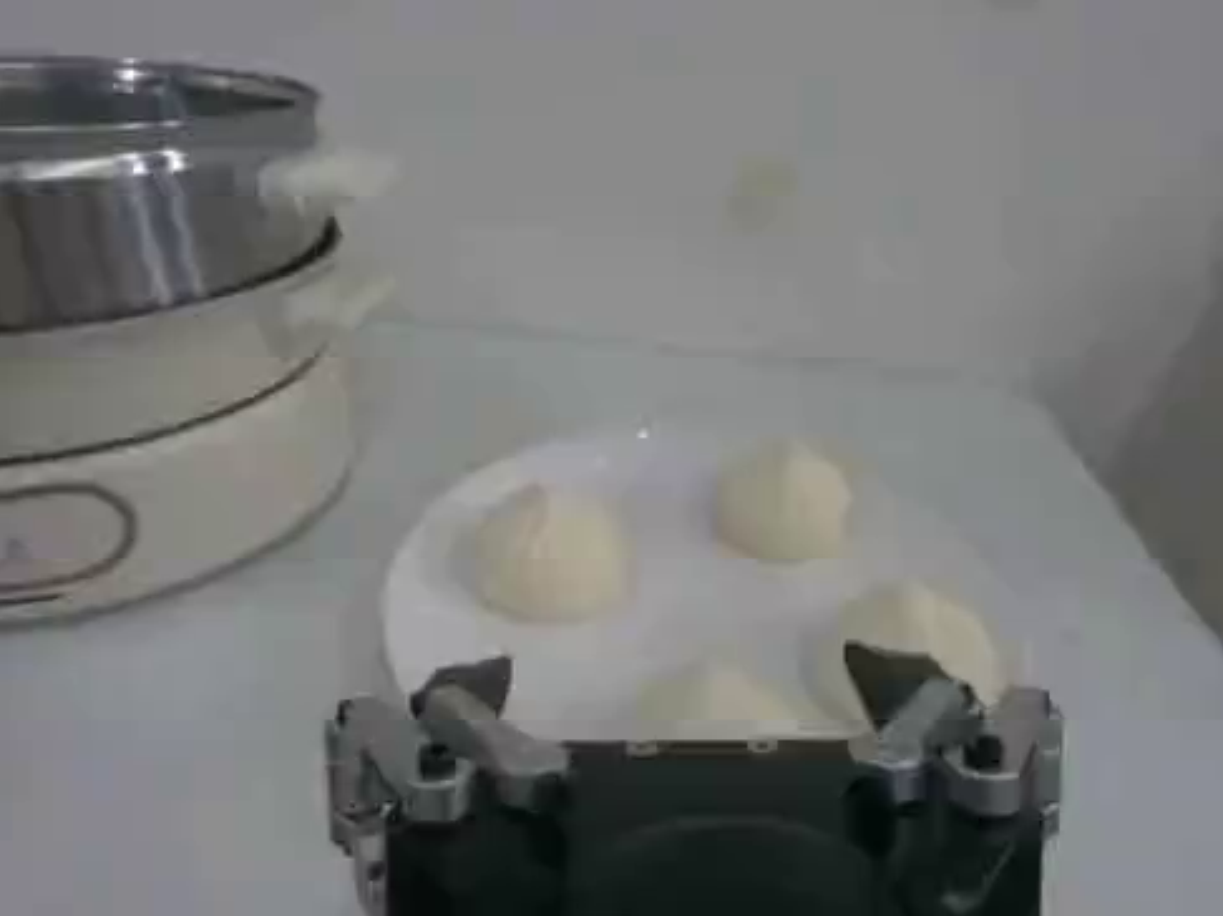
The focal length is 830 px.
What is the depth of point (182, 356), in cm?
36.7
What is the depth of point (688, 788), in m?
0.12
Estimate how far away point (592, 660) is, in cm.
38.3
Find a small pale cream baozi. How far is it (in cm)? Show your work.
Pixel: (549, 539)
Edges: (471, 554), (625, 554)
Size in the image = 625 - 471 = 154 px
Real size ≈ 8.1 cm
Depth = focal length · real size / size in the image = 830 · 8.1 / 154 = 43.7 cm
